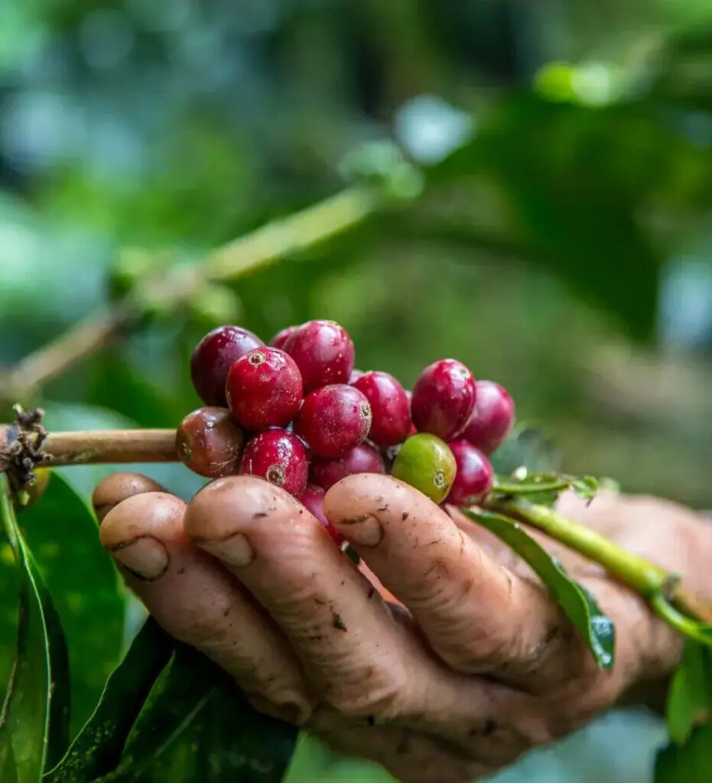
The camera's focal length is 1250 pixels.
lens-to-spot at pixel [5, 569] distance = 26.0 centimetres.
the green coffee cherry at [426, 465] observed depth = 23.2 centimetres.
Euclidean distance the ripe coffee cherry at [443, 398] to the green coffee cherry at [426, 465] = 1.4 centimetres.
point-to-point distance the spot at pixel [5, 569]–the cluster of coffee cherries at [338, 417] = 8.4 centimetres.
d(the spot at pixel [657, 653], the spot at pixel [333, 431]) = 11.7 centimetres.
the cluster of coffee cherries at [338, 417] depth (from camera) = 22.5 centimetres.
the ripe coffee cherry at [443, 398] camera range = 23.9 centimetres.
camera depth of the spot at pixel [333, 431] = 22.6 centimetres.
